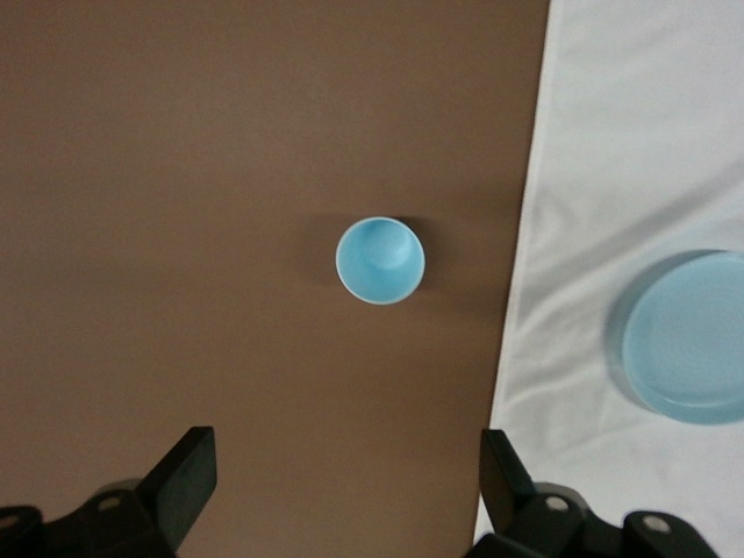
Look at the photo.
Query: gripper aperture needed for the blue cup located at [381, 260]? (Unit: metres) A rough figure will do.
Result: My estimate is 0.08 metres.
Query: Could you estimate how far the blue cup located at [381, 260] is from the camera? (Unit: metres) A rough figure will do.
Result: I'd say 0.45 metres.
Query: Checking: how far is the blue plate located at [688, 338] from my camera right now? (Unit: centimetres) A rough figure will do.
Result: I'd estimate 46 centimetres.
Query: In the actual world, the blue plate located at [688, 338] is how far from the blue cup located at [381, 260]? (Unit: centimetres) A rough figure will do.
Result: It's about 32 centimetres.
